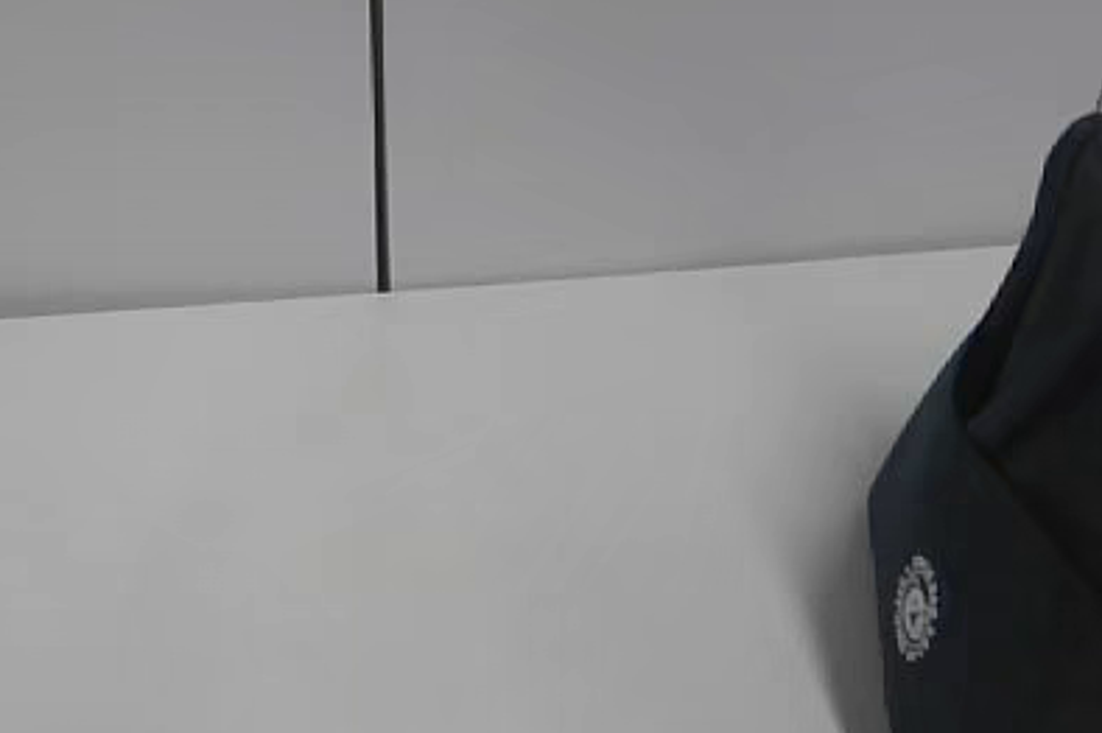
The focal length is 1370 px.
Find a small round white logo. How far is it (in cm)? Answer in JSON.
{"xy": [921, 605], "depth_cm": 43.5}
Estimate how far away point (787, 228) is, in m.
0.734
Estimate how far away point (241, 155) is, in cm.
65.8
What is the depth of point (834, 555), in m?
0.540
